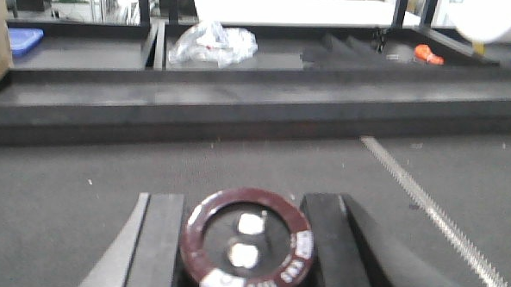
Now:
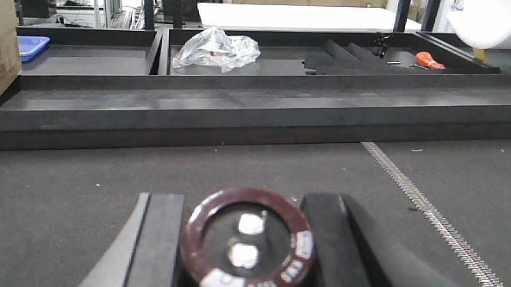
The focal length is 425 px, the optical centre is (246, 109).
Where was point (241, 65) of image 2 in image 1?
[238, 59]
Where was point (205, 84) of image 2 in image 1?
[201, 78]
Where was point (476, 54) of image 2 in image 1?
[475, 48]
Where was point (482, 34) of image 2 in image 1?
[482, 29]
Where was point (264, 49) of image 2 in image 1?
[261, 43]
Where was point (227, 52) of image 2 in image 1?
[223, 46]
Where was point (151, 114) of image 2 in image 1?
[145, 109]
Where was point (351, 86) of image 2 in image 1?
[349, 80]
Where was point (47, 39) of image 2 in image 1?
[40, 32]
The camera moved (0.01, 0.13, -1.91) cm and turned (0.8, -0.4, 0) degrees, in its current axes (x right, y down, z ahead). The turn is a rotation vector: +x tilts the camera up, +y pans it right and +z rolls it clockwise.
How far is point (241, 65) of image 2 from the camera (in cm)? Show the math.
In image 1: (238, 59)
Lens distortion: small
Corrected for the turn = (238, 59) rotated by (-0.8, 0.4, 0) degrees = (241, 65)
Disparity in x = 241 - 241 = 0 px, too small to triangulate
Depth ≈ 142.4 cm
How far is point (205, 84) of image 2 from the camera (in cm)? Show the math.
In image 1: (201, 78)
Lens distortion: small
Corrected for the turn = (201, 78) rotated by (-0.8, 0.4, 0) degrees = (204, 84)
Disparity in x = 204 - 205 = -1 px, too small to triangulate
Depth ≈ 104.3 cm
